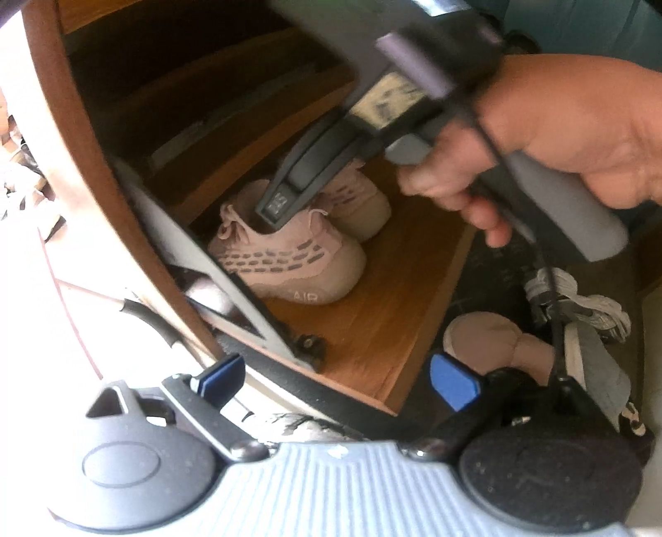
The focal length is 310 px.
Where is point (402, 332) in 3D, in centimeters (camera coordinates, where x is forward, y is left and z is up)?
(19.2, -4.1, -3.0)

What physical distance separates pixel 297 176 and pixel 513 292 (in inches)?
19.36

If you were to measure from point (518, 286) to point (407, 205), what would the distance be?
0.35 metres

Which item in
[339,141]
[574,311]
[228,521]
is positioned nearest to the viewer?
[228,521]

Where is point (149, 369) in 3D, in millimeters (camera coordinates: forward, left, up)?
(361, 264, -118)

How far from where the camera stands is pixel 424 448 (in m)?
0.06

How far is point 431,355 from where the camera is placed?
0.41 m

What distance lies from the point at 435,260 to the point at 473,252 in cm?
34.9

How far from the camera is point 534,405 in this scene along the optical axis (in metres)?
0.08

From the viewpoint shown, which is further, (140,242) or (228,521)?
(140,242)

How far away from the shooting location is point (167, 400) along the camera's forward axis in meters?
0.08

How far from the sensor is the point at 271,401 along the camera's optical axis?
37.6 centimetres

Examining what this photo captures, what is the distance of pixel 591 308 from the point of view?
383 mm

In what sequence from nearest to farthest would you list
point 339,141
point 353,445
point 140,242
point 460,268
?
1. point 353,445
2. point 339,141
3. point 140,242
4. point 460,268

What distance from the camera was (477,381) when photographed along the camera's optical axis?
0.330ft

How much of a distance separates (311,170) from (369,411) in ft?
1.07

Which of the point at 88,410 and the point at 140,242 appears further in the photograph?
the point at 140,242

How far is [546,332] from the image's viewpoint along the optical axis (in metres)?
0.39

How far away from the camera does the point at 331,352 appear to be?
200 millimetres

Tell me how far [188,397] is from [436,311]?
16.2cm

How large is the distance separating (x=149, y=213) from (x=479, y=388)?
0.546ft

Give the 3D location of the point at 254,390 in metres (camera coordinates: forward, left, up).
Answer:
(0.382, 0.112, -0.140)

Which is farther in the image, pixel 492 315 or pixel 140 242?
pixel 492 315
